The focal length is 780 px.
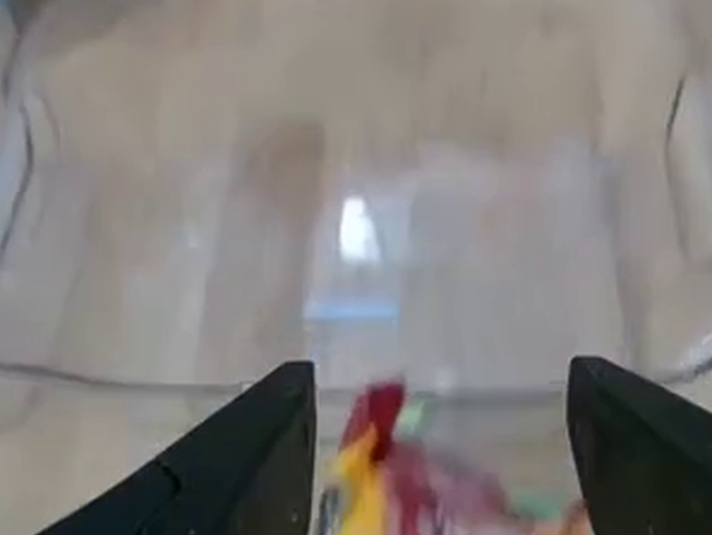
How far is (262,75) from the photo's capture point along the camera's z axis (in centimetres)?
41.8

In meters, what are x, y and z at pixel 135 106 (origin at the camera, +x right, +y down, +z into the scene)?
(-0.119, -0.087, 0.418)

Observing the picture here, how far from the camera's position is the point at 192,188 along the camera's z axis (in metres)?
0.389

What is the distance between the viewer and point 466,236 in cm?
35.9

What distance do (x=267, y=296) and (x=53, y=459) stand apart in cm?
11.4

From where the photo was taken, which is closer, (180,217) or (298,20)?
(180,217)

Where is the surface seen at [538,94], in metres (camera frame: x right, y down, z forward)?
(0.093, -0.088, 0.392)

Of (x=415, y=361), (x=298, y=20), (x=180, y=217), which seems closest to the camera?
(x=415, y=361)

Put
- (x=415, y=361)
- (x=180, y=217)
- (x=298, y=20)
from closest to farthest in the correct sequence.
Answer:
(x=415, y=361) < (x=180, y=217) < (x=298, y=20)

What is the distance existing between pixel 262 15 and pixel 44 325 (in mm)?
208

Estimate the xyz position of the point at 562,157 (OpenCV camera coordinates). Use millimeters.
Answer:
(100, -54, 374)

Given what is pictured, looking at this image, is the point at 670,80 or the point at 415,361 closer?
the point at 415,361

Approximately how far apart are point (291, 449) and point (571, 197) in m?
0.300

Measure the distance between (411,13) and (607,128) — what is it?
12.8 centimetres

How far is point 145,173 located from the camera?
396 millimetres

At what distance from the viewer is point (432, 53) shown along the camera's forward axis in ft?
1.351

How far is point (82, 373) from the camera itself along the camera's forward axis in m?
0.349

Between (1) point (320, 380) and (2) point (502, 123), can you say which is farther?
(2) point (502, 123)

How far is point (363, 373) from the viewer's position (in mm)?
335

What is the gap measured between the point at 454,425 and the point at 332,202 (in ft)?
0.402

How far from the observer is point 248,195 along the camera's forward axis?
383 millimetres

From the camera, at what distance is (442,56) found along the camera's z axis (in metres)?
0.410

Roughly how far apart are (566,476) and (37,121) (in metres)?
0.324
